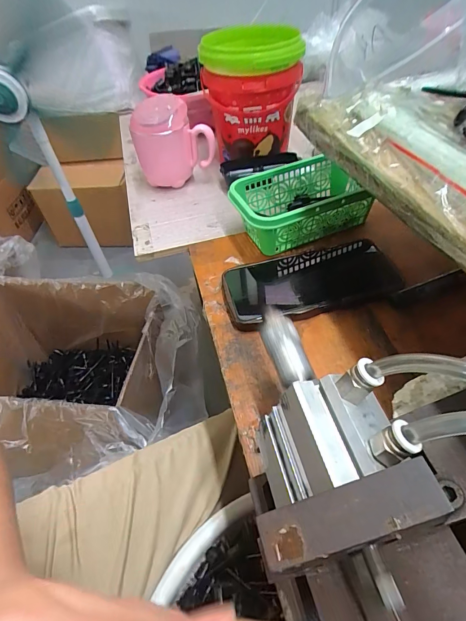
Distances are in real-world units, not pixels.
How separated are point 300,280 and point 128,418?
14.59 inches

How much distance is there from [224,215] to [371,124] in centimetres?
22.2

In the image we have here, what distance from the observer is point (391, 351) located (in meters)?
0.295

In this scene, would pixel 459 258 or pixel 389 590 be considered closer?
pixel 389 590

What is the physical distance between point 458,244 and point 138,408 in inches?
22.37

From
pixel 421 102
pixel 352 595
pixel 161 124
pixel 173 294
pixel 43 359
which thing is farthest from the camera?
pixel 43 359

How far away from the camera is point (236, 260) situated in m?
0.382

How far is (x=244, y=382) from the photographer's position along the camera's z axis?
0.284 meters

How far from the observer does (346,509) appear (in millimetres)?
131

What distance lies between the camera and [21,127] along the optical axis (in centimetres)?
86.4

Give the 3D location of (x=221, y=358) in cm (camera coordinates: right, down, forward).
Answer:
(-1.0, 4.2, 30.3)

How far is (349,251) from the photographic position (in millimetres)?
414

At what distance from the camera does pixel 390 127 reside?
0.786 ft

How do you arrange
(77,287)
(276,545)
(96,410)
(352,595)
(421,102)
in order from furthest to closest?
1. (77,287)
2. (96,410)
3. (421,102)
4. (352,595)
5. (276,545)

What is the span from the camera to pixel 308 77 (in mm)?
786

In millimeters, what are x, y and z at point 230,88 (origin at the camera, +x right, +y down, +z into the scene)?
(-3, -276, 429)

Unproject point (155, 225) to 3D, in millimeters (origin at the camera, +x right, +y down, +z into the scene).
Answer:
(-101, -110, 448)

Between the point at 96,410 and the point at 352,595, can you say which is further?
the point at 96,410

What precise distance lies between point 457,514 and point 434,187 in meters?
0.168

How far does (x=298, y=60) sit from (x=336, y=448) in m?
0.462

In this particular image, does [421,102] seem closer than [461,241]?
No

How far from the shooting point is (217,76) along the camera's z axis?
437 mm

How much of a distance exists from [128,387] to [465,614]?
0.527m
